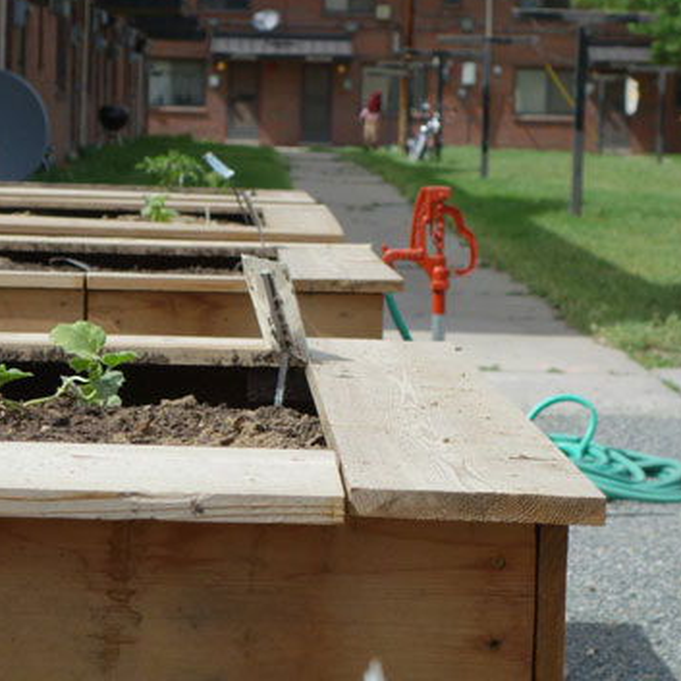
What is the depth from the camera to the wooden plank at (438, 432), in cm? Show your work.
Opposite edges: (343, 485), (603, 495)
Physical size across the line of sight ≈ 35.2 cm
Size in pixels = √((603 - 343)² + (495 - 485)²) = 260 px
Focal length ≈ 1660 px
Distance = focal length · physical size / size in pixels = 1660 · 35.2 / 260 = 224.7 cm
